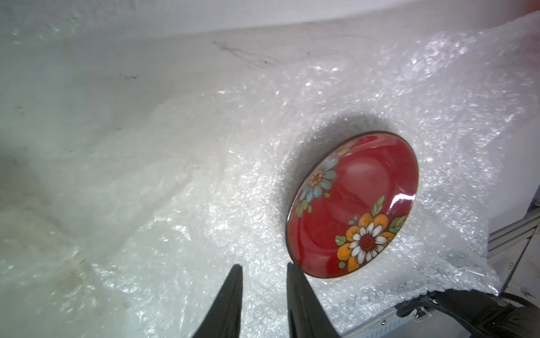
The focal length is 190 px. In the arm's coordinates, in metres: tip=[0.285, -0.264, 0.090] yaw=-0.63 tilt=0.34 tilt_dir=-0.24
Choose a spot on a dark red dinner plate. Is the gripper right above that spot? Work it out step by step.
Dark red dinner plate: at (353, 204)
Going straight down, the gripper lands at: (240, 198)
Offset right in the image ~ 0.121 m
Offset up in the image ~ -0.025 m
Image right, in the arm's axes = (cos(yaw), sin(yaw)) = (cos(-0.63), sin(-0.63)) = (0.808, -0.589)
Image up, in the arm's axes = (-sin(yaw), cos(yaw)) = (0.589, 0.808)
Move = offset right * image right + offset up * image up = 0.121 * (0.808, -0.589) + (-0.025) * (0.589, 0.808) = (0.083, -0.091) m
New position = tip + move = (0.285, -0.264) + (0.083, -0.091) = (0.368, -0.355) m
Length of the move = sqrt(0.083**2 + (-0.091)**2) = 0.123 m
Lined up (within 0.02 m)? 0.123 >= 0.02, so no
